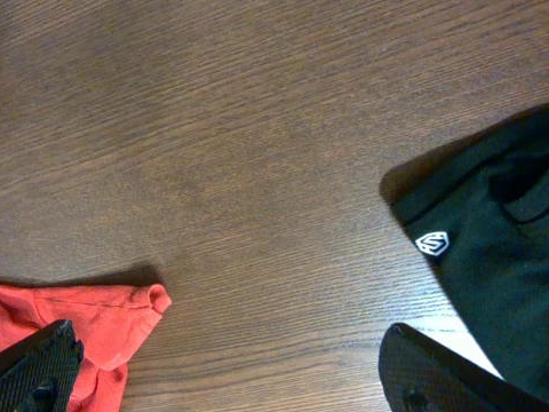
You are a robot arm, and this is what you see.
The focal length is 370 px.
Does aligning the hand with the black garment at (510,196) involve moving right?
yes

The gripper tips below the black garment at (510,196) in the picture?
yes

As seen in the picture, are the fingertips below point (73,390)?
no

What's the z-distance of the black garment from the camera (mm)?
about 205 mm

